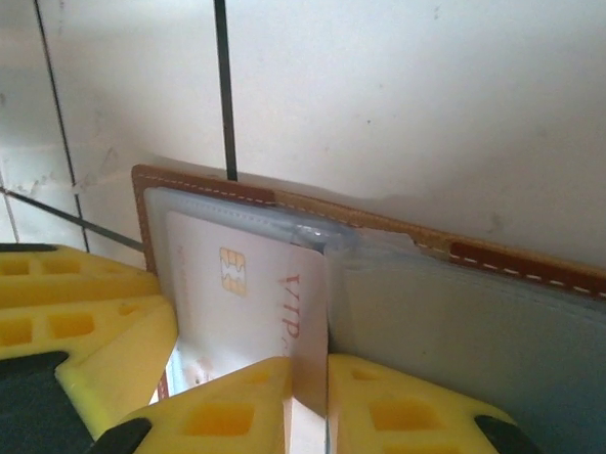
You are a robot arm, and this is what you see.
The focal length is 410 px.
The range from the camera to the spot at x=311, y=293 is 9 centimeters.
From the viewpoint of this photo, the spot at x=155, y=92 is 12 centimeters away.
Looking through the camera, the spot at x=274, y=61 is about 9 centimeters away.
